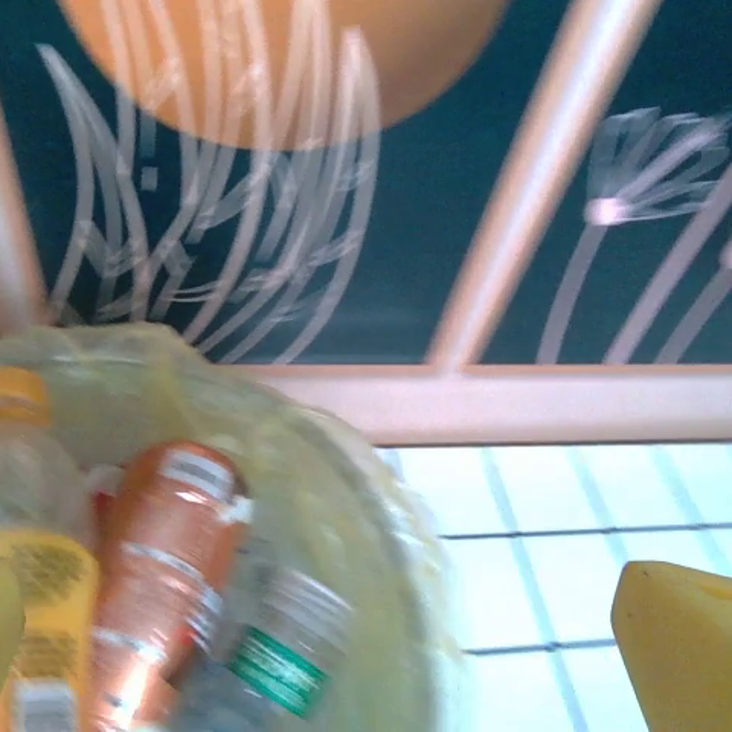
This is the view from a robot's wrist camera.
Okay, and how long is the green label located at (x=282, y=677), in m? No need to be exact. Format: JSON
=> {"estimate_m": 0.04}
Based on this photo, what's the distance between the orange bottle located at (x=177, y=522) and the green label located at (x=282, y=677), in m? No need to be exact. Format: JSON
=> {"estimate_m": 0.07}
